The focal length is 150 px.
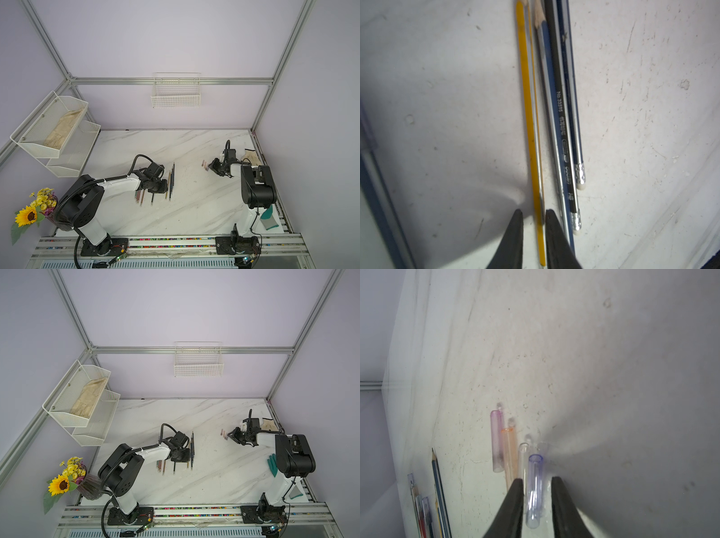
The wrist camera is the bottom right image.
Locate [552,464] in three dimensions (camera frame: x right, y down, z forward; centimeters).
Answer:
(0.8, 3.7, 10.0)

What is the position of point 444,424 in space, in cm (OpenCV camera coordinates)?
(-13.5, 2.7, 21.0)

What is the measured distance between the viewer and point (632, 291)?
0.212 ft

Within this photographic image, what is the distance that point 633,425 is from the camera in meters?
0.070

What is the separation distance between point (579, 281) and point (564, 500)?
0.103 metres

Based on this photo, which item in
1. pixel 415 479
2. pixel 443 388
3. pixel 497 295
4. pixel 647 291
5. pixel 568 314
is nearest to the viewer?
pixel 647 291

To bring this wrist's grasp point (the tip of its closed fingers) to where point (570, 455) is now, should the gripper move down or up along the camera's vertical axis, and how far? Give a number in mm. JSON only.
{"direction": "up", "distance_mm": 20}

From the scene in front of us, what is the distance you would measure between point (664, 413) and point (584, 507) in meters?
0.063

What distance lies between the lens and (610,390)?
7.4cm

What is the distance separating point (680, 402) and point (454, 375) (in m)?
0.195

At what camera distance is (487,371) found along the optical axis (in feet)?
0.441

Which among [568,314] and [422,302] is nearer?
[568,314]

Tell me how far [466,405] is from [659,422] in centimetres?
16.4

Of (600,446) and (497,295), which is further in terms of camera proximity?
(497,295)

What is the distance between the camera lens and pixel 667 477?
6.5 cm

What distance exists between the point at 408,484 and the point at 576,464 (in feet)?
1.755

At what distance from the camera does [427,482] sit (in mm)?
292

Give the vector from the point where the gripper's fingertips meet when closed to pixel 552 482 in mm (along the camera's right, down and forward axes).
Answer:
(10, -5, -6)

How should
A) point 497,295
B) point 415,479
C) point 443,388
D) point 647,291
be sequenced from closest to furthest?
1. point 647,291
2. point 497,295
3. point 443,388
4. point 415,479

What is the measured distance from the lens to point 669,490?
65 millimetres

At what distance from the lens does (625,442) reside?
73 mm

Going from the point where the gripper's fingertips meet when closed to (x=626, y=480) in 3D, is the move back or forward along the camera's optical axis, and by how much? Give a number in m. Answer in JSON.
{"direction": "back", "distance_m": 0.022}

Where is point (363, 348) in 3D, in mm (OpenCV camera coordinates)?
(-533, -154, 436)

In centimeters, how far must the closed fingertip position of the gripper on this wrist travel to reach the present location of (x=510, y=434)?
3.9

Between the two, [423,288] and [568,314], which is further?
[423,288]

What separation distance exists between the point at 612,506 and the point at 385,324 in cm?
58.8

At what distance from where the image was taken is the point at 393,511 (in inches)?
23.12
